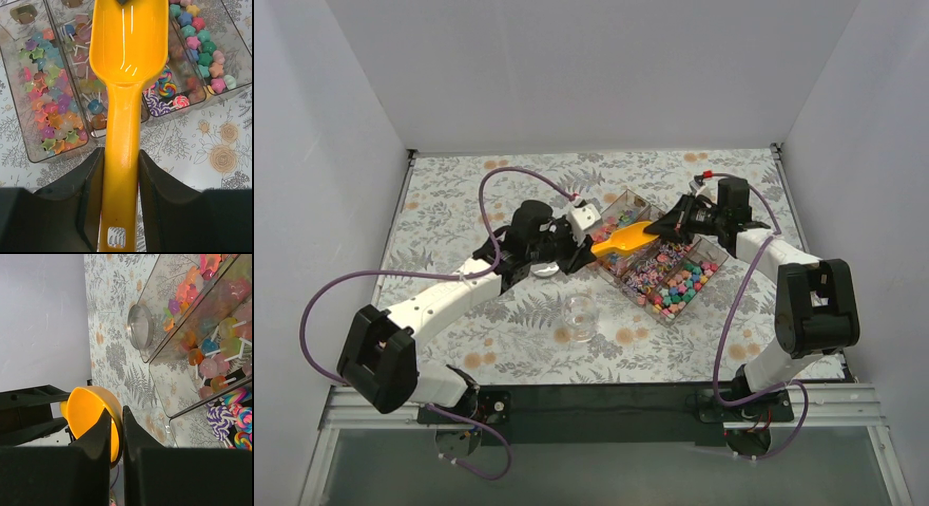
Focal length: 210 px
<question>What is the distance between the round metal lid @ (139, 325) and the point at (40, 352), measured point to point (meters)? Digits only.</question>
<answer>0.521</answer>
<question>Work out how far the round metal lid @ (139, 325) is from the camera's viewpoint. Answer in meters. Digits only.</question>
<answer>0.408</answer>
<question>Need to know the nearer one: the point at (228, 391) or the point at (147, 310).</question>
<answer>point at (228, 391)</answer>
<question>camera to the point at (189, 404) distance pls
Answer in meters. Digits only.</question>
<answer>0.313</answer>
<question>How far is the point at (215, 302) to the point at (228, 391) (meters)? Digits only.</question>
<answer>0.082</answer>
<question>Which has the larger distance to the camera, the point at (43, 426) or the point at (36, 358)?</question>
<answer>point at (36, 358)</answer>
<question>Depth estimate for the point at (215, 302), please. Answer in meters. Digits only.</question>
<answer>0.190</answer>
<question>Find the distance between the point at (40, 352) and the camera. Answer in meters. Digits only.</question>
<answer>0.787</answer>
